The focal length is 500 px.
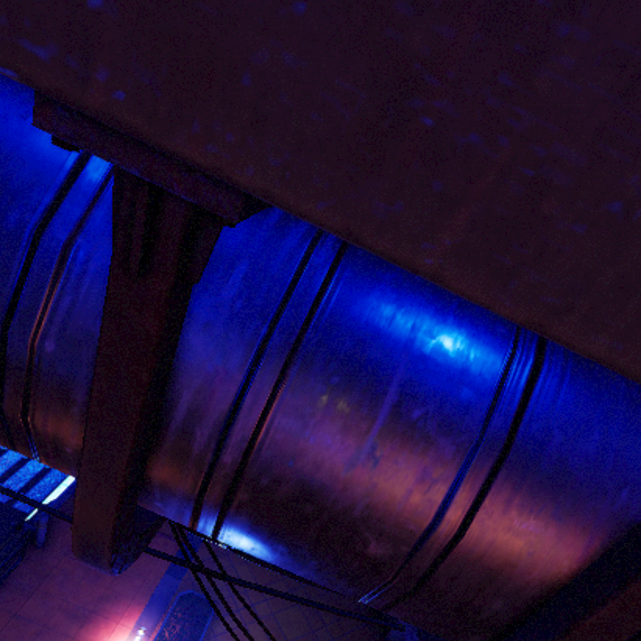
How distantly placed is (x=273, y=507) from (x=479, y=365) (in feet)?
2.65

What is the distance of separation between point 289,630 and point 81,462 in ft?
45.8

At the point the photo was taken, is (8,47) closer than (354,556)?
Yes

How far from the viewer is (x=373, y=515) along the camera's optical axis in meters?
1.52

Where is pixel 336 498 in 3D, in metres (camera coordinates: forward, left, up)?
(1.52, -0.05, -0.57)

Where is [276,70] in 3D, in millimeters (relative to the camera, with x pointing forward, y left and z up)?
(849, 65, 381)

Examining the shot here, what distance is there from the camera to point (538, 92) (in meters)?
0.78

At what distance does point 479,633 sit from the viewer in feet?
5.46

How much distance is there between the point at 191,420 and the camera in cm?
152

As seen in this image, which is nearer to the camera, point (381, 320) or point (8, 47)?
point (8, 47)

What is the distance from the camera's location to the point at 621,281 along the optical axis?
843 mm

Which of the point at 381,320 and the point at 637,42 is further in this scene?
the point at 381,320

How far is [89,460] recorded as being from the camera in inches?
56.9

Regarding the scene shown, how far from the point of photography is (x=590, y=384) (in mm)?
1555

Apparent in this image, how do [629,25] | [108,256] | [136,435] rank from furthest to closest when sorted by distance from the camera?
[108,256] → [136,435] → [629,25]

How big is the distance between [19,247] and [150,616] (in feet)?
43.6

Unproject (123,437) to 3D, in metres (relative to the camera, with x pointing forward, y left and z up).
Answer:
(1.38, 0.54, -0.33)

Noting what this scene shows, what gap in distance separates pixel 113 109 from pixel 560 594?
5.63 feet

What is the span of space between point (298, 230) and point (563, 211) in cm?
93

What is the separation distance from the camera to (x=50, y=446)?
1.73 m

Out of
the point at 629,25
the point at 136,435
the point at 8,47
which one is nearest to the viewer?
the point at 629,25

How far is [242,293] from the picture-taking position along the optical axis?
1525 millimetres

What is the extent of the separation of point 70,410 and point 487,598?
1.50 m
